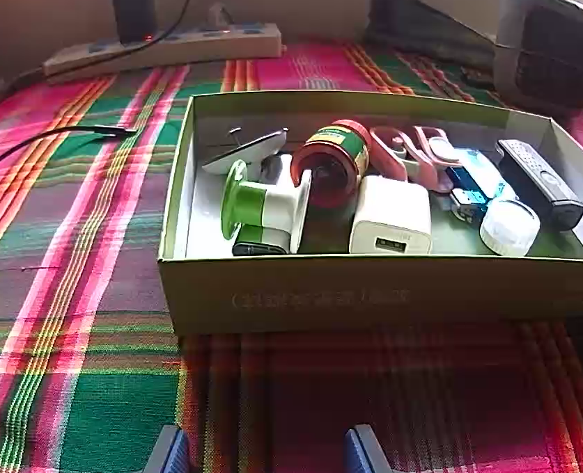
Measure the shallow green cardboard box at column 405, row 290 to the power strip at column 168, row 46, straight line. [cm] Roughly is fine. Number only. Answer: 38
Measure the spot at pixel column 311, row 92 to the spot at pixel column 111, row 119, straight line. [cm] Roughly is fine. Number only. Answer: 16
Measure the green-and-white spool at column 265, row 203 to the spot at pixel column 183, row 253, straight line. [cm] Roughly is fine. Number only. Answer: 4
